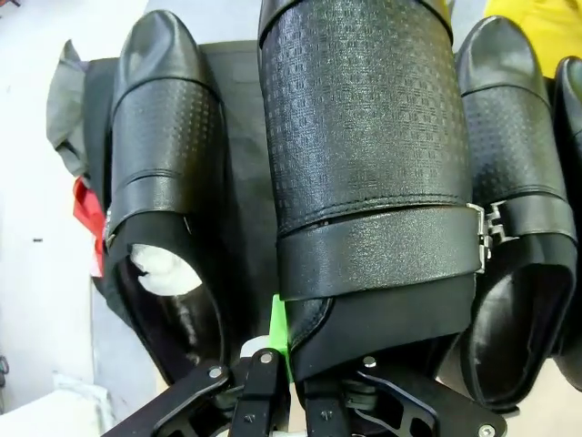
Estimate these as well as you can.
the spot at pixel x=262, y=355 depth (from camera) - 108 mm.
range the spot at pixel x=244, y=96 to the spot at pixel x=333, y=244 - 179 mm.
the spot at pixel x=244, y=96 depth estimate - 230 mm.
straight-line distance the spot at pixel x=355, y=191 to the spot at pixel x=492, y=128 - 140 mm.
depth of the spot at pixel x=96, y=307 - 1296 mm.
depth reading for the spot at pixel x=333, y=244 - 89 mm.
